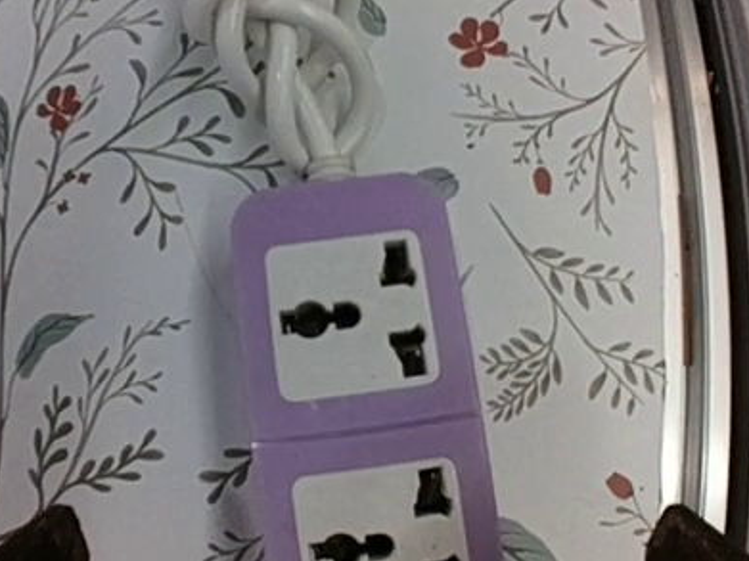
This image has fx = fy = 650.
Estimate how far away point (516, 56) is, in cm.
19.5
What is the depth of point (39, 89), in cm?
18.7
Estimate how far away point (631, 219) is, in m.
0.179
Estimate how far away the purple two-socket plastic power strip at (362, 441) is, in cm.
13.4
